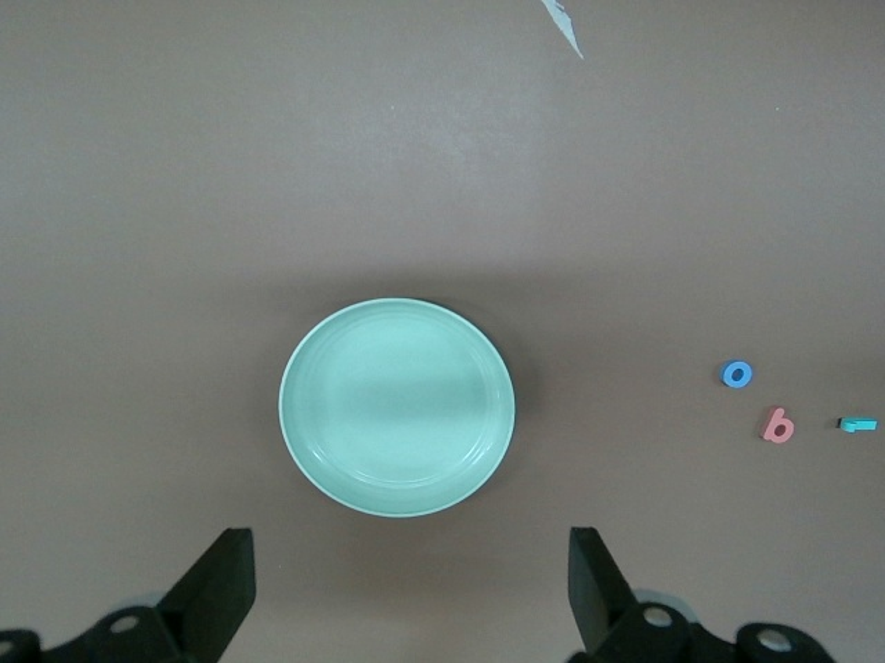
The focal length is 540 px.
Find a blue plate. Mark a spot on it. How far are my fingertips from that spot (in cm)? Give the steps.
Where the fingertips would meet: pixel (413, 539), depth ≈ 16.4 cm
Blue plate: pixel (397, 406), depth ≈ 47.5 cm
Ahead = object depth − fingertip depth = 47.5 − 16.4 = 31.1 cm
Right of the fingertips ≈ -3.3 cm
Down from the fingertips ≈ -0.1 cm
Distance = √(ahead² + right² + down²) = √(31.1² + (-3.3)² + (-0.1)²) = 31.3 cm
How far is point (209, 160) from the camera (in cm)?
42.3
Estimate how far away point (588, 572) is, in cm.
12.7
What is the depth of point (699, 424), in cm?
48.7
